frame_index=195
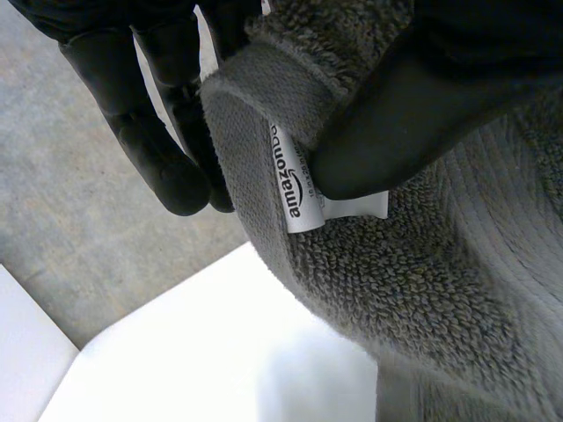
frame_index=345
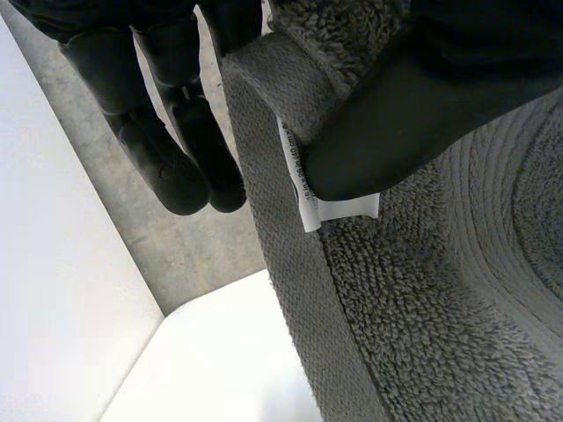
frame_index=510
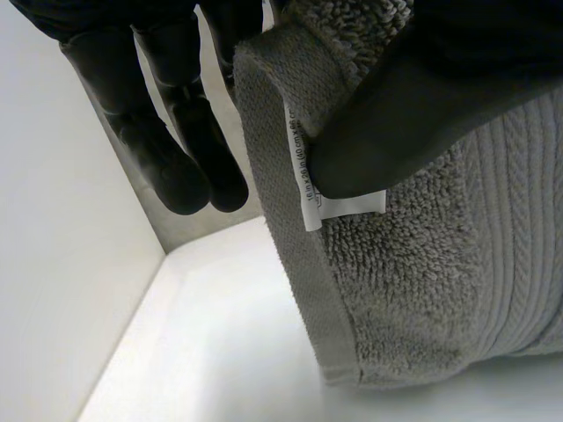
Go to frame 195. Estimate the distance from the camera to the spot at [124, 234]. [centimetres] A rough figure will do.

Somewhere near 56 cm.

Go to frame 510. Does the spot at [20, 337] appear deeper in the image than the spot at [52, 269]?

No.

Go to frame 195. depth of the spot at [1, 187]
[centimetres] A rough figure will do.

Close to 50 cm.

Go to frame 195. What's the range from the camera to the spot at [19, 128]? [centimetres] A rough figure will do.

About 49 cm from the camera.

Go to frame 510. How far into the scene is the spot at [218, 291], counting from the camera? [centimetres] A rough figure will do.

Somewhere near 47 cm.

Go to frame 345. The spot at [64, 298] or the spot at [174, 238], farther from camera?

The more distant is the spot at [174, 238].

